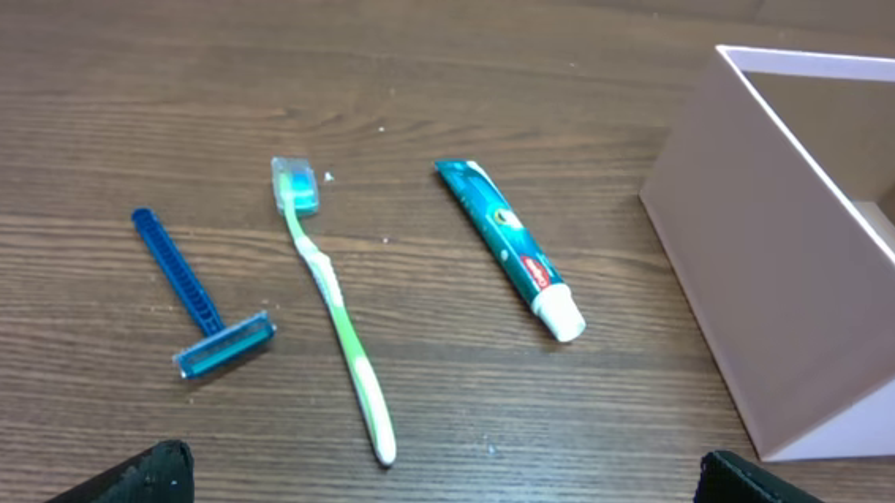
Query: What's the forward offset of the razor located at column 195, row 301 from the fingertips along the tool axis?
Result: Roughly 146 millimeters
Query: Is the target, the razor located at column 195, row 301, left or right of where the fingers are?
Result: Left
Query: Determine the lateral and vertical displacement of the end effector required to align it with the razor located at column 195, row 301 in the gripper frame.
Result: 122 millimeters to the left, 42 millimeters down
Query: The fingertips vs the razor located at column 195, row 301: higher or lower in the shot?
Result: Lower
